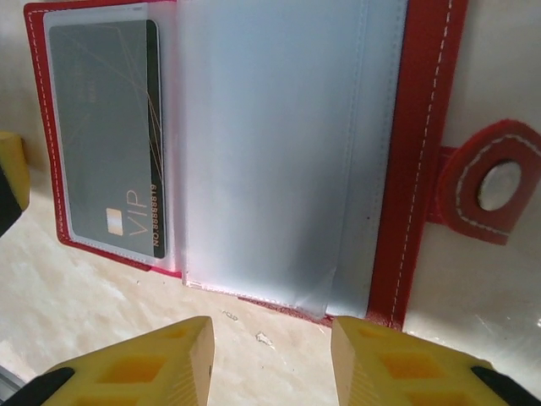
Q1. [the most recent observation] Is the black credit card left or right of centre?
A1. Left.

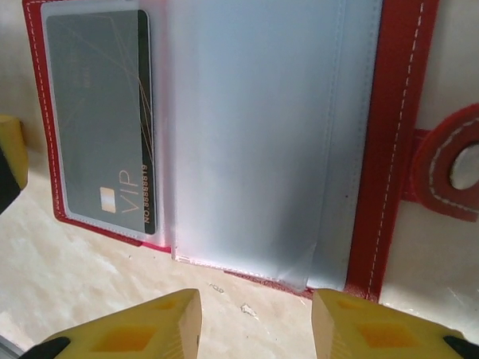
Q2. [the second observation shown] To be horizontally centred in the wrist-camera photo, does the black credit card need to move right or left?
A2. Right.

